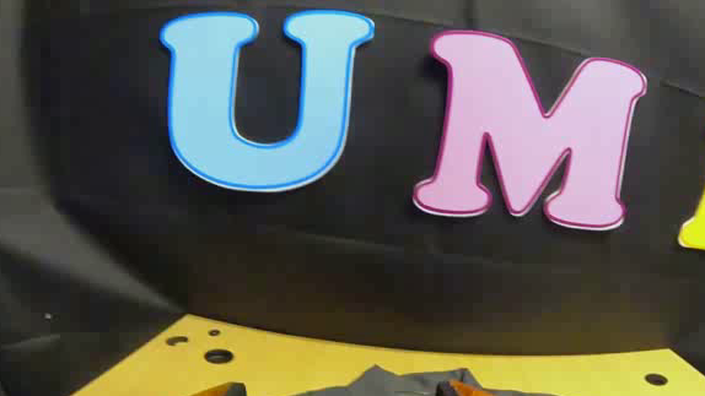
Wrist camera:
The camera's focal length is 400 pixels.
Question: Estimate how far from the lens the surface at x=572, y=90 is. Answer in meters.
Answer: 0.541 meters

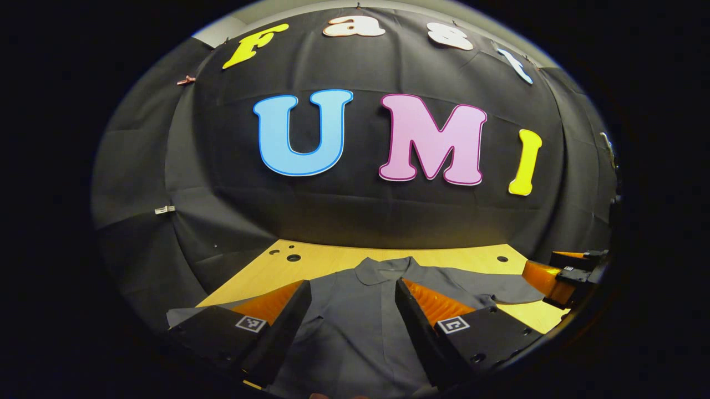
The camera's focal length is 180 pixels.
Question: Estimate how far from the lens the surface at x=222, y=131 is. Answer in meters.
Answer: 0.501 meters

